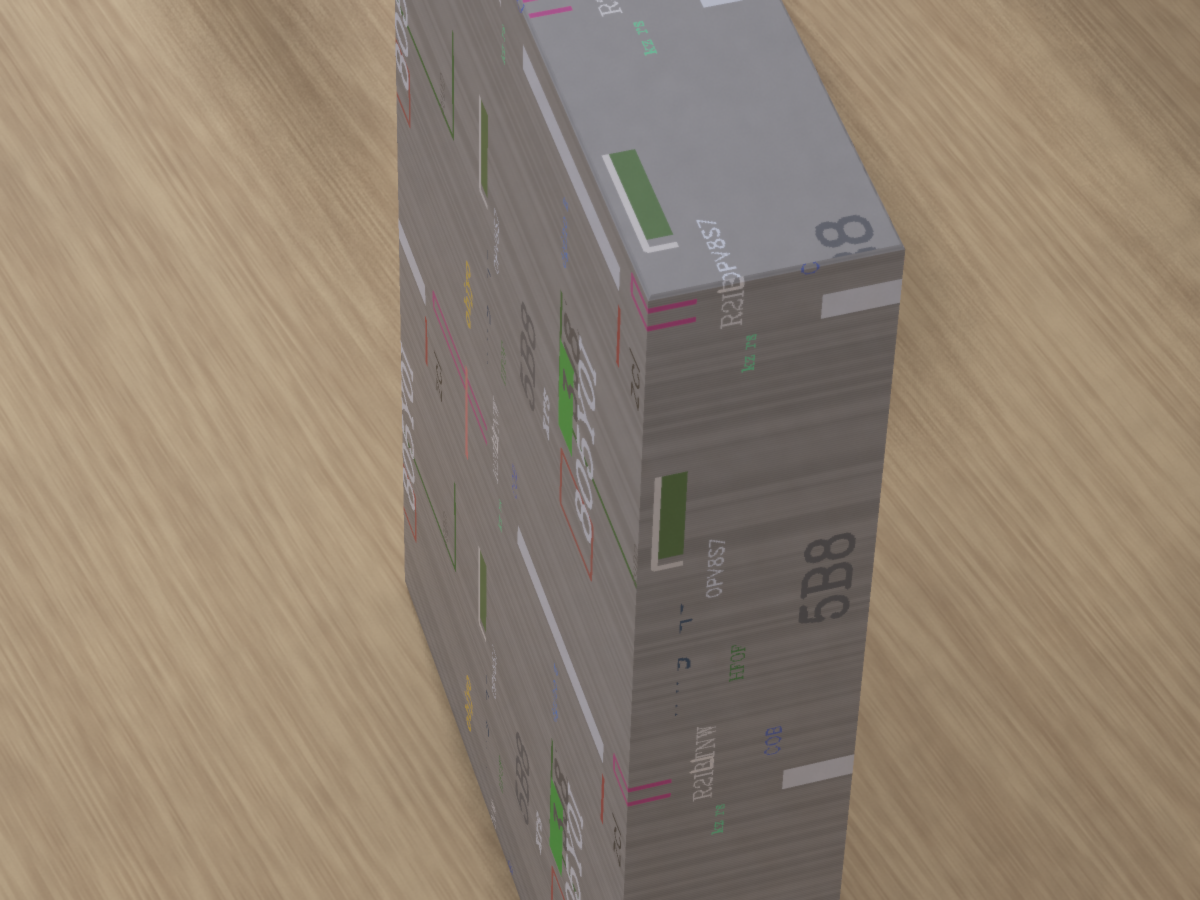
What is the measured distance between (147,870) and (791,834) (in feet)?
0.70

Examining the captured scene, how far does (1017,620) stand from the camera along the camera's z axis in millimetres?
1220

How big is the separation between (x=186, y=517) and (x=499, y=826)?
0.478ft

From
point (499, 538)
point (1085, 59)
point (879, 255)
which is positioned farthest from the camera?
point (1085, 59)

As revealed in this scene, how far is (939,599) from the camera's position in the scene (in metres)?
1.23

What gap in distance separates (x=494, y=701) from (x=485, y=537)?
0.05 metres

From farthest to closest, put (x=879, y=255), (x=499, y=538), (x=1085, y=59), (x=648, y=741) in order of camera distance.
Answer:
(x=1085, y=59), (x=499, y=538), (x=648, y=741), (x=879, y=255)

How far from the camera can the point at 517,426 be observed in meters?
1.03

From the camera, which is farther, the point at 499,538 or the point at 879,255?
the point at 499,538

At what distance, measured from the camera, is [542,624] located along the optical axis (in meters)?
1.05

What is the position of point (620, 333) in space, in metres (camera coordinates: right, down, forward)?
(0.004, -0.024, 0.904)

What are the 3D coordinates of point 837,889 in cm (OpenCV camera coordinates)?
(5.6, 10.4, 104.2)

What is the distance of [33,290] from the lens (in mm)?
1299

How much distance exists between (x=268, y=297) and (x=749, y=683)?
364 mm

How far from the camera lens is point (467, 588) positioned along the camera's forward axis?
3.716ft

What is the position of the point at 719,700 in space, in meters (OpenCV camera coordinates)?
(0.026, 0.056, 0.975)

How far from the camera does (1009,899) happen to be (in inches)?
45.45

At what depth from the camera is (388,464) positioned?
125.5 centimetres

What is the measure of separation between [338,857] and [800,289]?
326mm

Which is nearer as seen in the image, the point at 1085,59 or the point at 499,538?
the point at 499,538

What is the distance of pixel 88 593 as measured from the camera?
1220mm

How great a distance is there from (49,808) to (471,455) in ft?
0.55
